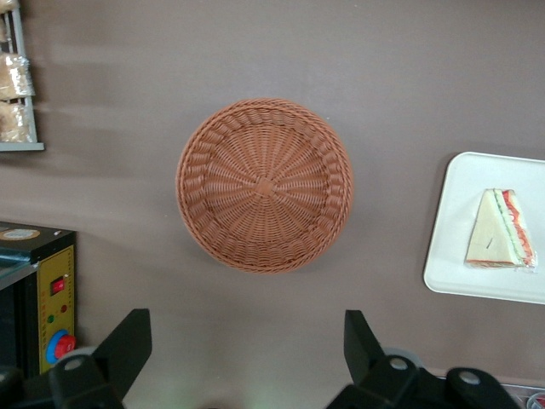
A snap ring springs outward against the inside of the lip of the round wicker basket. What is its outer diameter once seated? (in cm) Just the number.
27.5
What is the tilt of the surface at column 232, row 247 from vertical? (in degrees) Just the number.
38
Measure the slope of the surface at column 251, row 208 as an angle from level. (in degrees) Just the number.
1
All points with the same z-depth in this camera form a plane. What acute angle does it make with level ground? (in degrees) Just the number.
11
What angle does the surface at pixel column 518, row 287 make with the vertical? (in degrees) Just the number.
88
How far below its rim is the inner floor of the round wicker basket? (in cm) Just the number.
4.6
